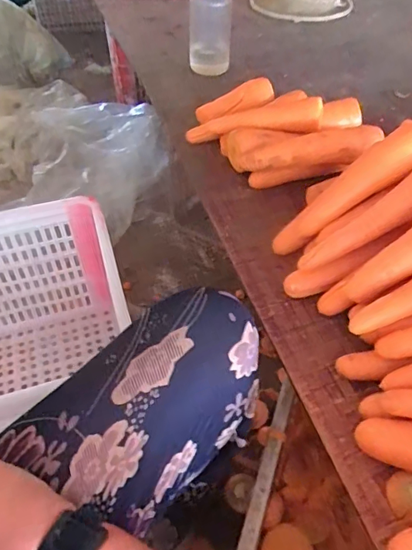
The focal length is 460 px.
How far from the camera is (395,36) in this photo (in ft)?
3.29

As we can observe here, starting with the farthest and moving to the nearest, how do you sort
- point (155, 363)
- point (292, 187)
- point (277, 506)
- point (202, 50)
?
point (202, 50) > point (292, 187) > point (277, 506) > point (155, 363)

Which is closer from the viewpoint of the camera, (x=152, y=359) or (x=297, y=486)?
(x=152, y=359)

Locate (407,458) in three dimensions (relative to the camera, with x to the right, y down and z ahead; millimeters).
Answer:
(179, 163, 409)

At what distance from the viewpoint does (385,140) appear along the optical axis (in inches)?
21.62

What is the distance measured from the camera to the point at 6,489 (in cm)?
33.3

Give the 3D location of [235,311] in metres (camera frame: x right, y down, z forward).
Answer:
(0.028, 0.034, 0.434)

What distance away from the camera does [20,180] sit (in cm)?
125.0

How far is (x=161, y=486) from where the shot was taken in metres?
0.40

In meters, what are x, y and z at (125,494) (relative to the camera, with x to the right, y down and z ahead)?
(-0.064, 0.177, 0.378)

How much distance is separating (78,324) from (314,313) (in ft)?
1.85

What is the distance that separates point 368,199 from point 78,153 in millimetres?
848

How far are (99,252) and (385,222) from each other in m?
0.53

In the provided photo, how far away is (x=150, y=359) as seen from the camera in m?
0.40

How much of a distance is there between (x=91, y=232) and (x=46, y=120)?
21.73 inches

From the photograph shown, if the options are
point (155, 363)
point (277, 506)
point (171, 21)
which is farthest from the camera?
point (171, 21)

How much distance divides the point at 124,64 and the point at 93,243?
0.74 metres

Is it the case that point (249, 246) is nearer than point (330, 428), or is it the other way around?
point (330, 428)

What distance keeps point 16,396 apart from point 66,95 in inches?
41.49

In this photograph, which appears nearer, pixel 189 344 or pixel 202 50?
pixel 189 344

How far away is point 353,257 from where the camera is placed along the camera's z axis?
1.762 feet

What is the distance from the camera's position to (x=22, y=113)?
122.6 cm

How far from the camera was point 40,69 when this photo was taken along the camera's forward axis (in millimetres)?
1504
